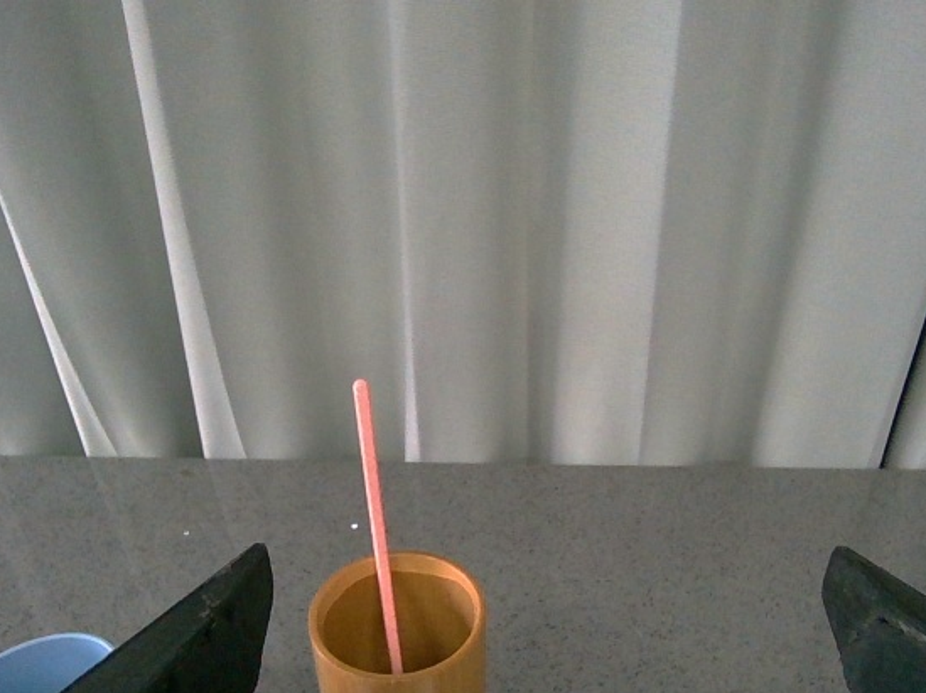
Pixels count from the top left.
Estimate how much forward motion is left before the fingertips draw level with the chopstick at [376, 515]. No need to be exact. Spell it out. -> Seven inches
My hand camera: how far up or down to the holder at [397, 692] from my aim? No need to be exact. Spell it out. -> Seven inches down
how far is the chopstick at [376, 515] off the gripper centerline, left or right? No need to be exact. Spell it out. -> Two inches to the left
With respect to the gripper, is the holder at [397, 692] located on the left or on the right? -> Left
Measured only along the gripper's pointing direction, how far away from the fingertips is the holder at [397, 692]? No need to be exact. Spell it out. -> Four inches
